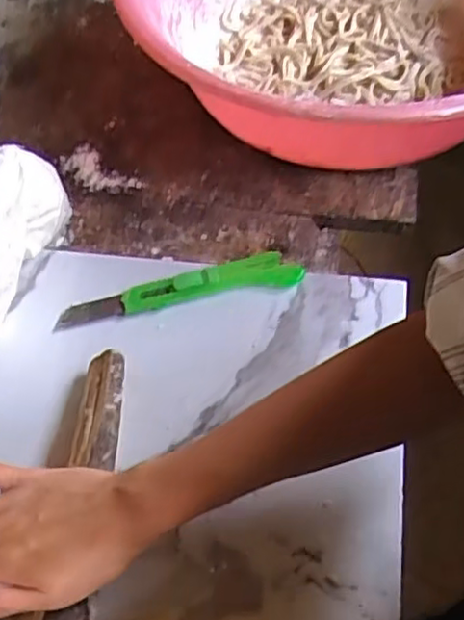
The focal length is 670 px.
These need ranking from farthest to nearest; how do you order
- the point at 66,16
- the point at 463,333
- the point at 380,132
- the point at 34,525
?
1. the point at 66,16
2. the point at 380,132
3. the point at 34,525
4. the point at 463,333

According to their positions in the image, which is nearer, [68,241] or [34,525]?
[34,525]

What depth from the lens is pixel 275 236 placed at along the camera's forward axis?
23.02 inches

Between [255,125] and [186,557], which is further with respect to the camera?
[255,125]

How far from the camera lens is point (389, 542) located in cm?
42.3

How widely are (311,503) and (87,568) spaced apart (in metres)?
0.156

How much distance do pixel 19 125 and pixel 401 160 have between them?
37.0cm

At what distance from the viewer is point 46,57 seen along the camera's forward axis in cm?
73.5

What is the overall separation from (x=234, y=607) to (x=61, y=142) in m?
0.481

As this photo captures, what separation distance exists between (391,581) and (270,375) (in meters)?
0.171

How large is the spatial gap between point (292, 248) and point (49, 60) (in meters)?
0.341

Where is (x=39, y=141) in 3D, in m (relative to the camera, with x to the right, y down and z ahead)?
(-0.183, -0.158, 0.676)

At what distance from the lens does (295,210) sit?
0.604m

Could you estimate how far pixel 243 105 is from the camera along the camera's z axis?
505 millimetres

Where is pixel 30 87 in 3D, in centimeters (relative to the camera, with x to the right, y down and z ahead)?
(-20.2, -21.9, 71.7)

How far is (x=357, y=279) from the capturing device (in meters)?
0.544

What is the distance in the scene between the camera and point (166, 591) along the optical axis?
0.411 metres

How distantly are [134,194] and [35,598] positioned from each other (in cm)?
37.2

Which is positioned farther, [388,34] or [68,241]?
[388,34]

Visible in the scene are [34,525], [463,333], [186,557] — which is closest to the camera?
[463,333]

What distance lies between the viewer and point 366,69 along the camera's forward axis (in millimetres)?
668

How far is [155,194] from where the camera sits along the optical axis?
62.1 cm

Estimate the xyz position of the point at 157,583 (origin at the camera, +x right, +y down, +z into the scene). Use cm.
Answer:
(-4.8, 17.6, 41.5)
